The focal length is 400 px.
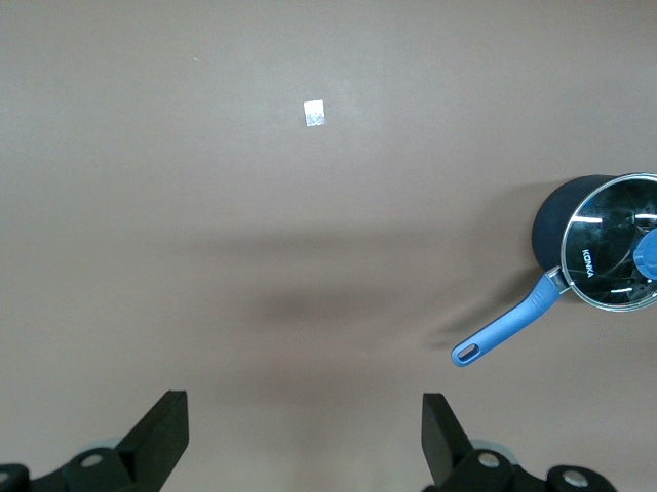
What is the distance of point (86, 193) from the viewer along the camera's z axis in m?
0.530

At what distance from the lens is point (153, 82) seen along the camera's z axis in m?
0.498

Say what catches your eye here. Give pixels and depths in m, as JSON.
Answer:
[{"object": "small white tag", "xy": [314, 115], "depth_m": 0.512}]

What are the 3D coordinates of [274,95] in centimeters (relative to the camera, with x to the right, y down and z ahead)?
(-7.3, -19.7, 50.5)

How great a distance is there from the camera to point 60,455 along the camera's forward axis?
625 millimetres

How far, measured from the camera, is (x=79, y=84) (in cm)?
49.7

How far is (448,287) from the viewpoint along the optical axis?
22.54 inches

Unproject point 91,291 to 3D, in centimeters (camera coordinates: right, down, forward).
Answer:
(-34.2, 5.9, 56.3)

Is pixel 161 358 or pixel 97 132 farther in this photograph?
pixel 161 358

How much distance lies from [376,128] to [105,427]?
0.608m

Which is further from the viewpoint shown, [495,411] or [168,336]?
[495,411]

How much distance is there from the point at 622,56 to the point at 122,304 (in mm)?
750

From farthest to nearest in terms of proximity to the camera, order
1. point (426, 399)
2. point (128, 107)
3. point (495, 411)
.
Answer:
point (495, 411)
point (128, 107)
point (426, 399)

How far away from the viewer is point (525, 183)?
0.540 m

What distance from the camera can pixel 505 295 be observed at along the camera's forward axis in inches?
22.73

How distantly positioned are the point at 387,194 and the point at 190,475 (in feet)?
1.795

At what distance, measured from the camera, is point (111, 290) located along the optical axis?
563 millimetres

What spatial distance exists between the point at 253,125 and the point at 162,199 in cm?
15.8
